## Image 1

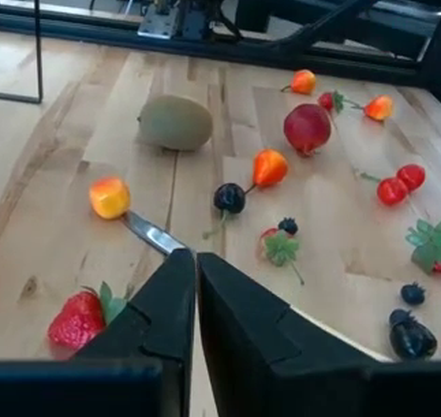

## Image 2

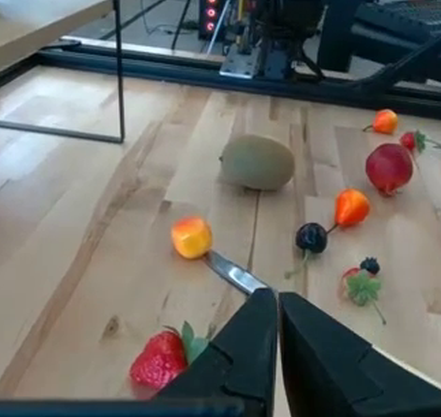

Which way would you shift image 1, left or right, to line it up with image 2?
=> Right
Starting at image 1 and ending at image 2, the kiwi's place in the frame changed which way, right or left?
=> Right
